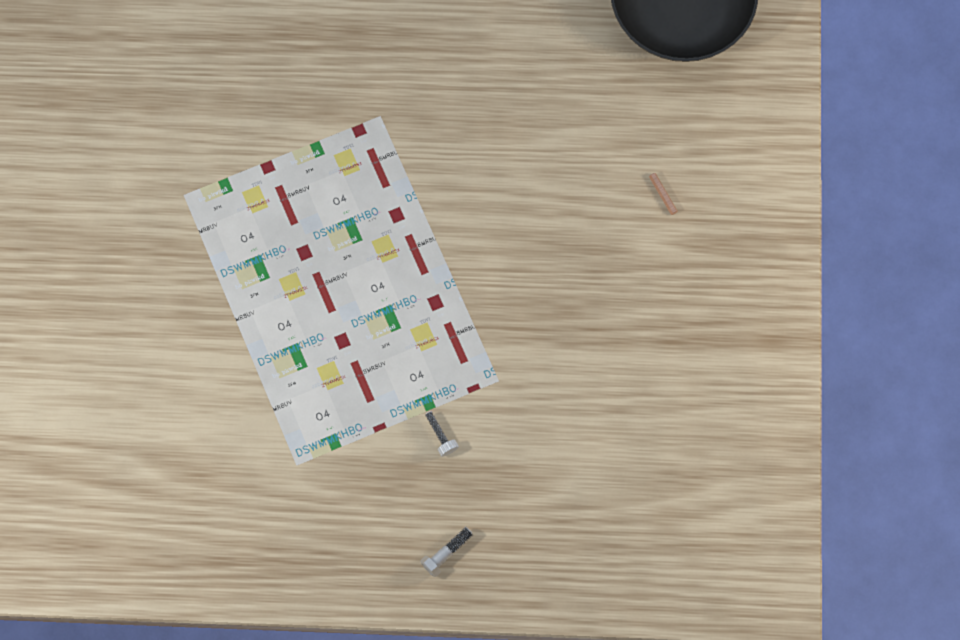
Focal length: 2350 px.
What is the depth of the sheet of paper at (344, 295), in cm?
238.2
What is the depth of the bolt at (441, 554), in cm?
222.6
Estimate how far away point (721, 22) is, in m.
2.361
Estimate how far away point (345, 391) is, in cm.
226.2
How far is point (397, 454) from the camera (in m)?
2.244
